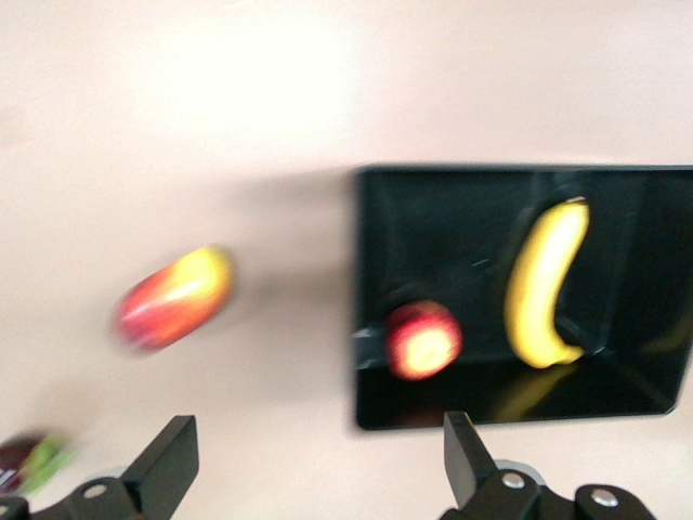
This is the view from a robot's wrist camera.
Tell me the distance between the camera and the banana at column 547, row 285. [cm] About 42.4cm.
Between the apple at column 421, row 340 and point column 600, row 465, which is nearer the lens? The apple at column 421, row 340.
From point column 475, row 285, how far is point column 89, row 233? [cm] About 39.2cm.
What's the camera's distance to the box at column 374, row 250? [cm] About 42.8cm.
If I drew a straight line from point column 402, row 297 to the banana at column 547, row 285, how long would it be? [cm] About 14.7cm.
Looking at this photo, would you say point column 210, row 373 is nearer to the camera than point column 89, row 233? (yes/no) No.
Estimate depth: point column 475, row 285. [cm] About 45.4cm.
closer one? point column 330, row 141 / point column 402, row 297 Point column 330, row 141.
